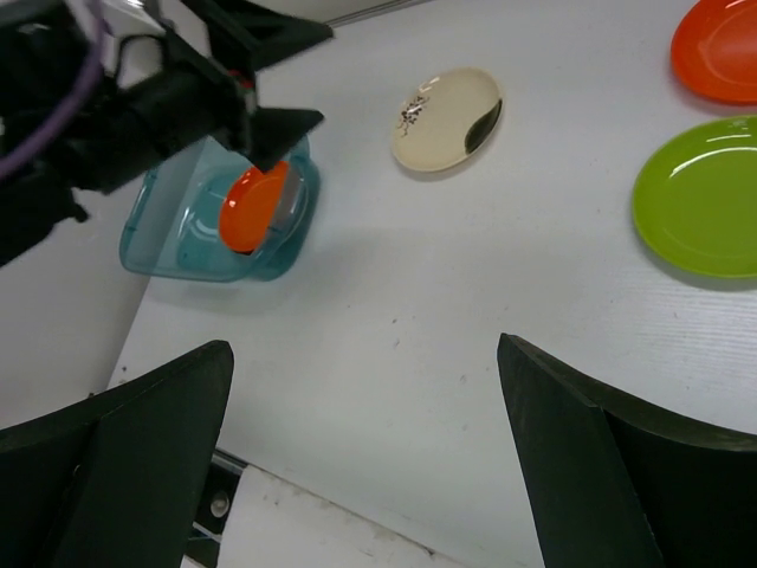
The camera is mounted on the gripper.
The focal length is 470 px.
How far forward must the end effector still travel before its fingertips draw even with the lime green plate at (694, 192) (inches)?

Around 9.5 in.

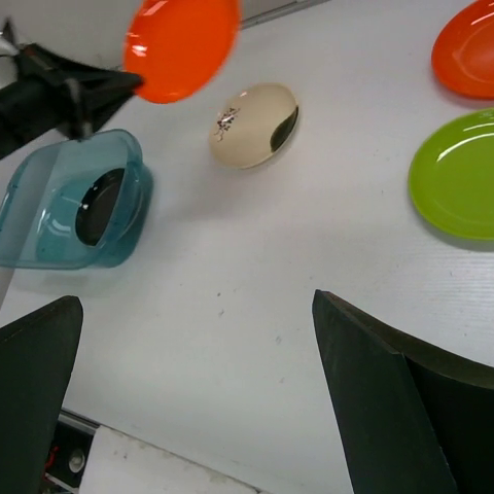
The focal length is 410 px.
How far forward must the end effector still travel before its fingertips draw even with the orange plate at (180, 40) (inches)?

Around 14.7 in.

